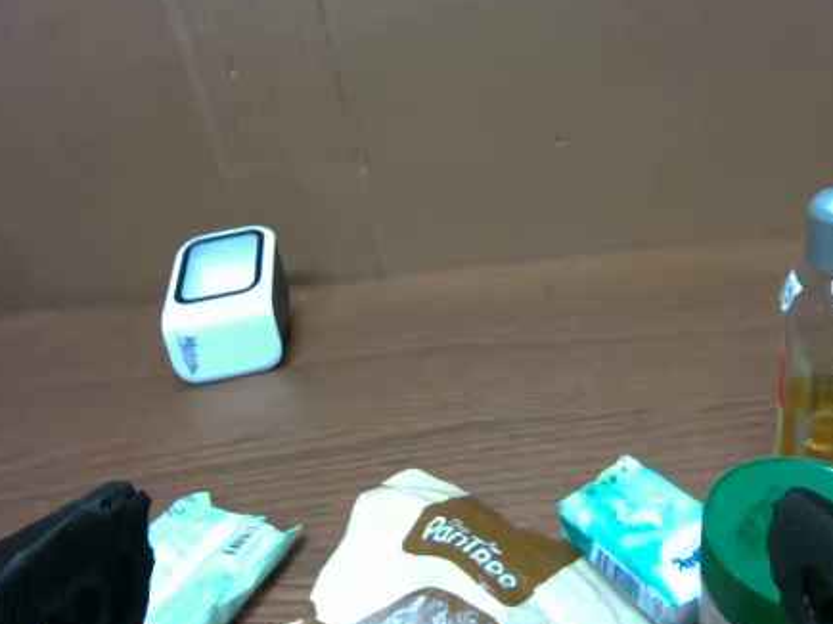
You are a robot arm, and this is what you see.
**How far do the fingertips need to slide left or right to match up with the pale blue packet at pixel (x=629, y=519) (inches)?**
2.8 right

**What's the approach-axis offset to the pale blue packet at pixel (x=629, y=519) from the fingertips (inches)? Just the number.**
5.7

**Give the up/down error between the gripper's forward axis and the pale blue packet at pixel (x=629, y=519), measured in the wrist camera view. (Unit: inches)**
5.7 down

